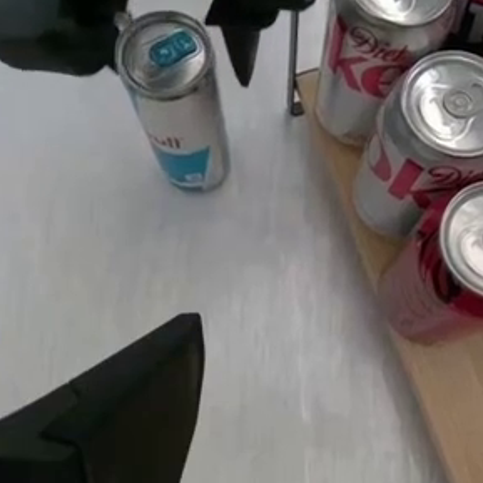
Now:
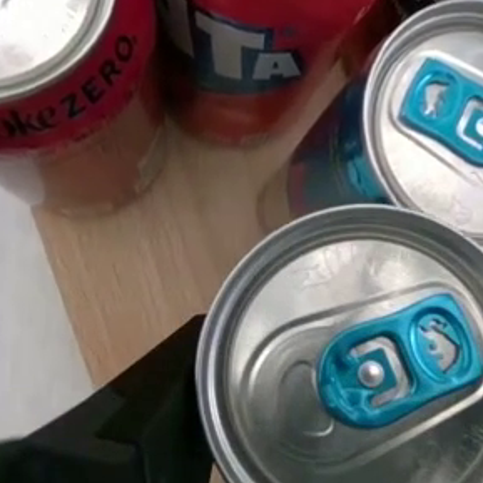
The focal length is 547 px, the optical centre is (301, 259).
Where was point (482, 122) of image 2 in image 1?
out of view
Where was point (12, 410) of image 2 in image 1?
[363, 479]
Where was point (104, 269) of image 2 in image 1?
[443, 380]
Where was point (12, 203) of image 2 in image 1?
[357, 335]
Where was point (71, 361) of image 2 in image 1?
[399, 445]
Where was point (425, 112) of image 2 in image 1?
out of view
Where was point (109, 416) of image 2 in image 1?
on the gripper
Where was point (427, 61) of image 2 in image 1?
out of view
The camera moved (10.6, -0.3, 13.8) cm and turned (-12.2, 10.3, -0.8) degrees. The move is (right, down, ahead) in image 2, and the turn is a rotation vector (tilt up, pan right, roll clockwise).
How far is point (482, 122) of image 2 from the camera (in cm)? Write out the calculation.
Match in image 1: out of view, so can't triangulate
Depth ≈ 10.8 cm
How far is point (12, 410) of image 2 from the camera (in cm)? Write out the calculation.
Match in image 1: (363, 479)
Lens distortion: small
Without the rotation = (363, 479) rotated by (12.2, -10.3, 0.8) degrees = (261, 352)
Shift in x = 261 − 12 = 249 px
Pixels from centre = 261 − 301 = -40 px
Depth = (focal length × move right − pixels from centre × move ahead) / shift = (547 × 10.6 − (-40) × 13.8) / 249 = (5798.2 − (-552)) / 249 = 6350.2 / 249 = 25.5 cm
